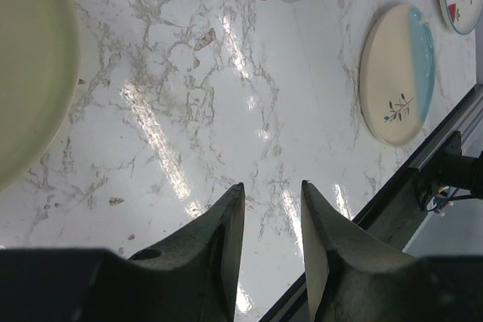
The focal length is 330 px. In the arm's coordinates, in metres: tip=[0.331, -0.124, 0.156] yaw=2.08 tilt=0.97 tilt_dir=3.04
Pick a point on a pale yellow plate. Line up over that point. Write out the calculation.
Pale yellow plate: at (38, 23)
Going straight down, the gripper lands at: (151, 151)
Offset right in the image ≈ -0.069 m
Offset up in the image ≈ 0.086 m
Image right, in the arm's axes = (cos(yaw), sin(yaw)) = (cos(2.08), sin(2.08)) = (-0.487, 0.873)
Image up, in the arm's axes = (-sin(yaw), cos(yaw)) = (-0.873, -0.487)
Move = offset right × image right + offset up × image up = -0.069 × (-0.487, 0.873) + 0.086 × (-0.873, -0.487) = (-0.041, -0.102) m
Goal = tip + move = (0.331, -0.124) + (-0.041, -0.102) = (0.290, -0.226) m
Length of the move = √((-0.041)² + (-0.102)²) = 0.110 m
Already lined up (within 0.02 m)? 0.110 ≥ 0.02, so no
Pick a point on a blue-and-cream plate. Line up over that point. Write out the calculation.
Blue-and-cream plate: at (397, 78)
Going straight down, the gripper lands at: (151, 151)
Offset right in the image ≈ 0.374 m
Offset up in the image ≈ 0.074 m
Image right, in the arm's axes = (cos(yaw), sin(yaw)) = (cos(2.08), sin(2.08)) = (-0.487, 0.873)
Image up, in the arm's axes = (-sin(yaw), cos(yaw)) = (-0.873, -0.487)
Move = offset right × image right + offset up × image up = 0.374 × (-0.487, 0.873) + 0.074 × (-0.873, -0.487) = (-0.247, 0.290) m
Goal = tip + move = (0.331, -0.124) + (-0.247, 0.290) = (0.084, 0.166) m
Length of the move = √((-0.247)² + 0.290²) = 0.381 m
Already lined up (within 0.02 m)? 0.381 ≥ 0.02, so no
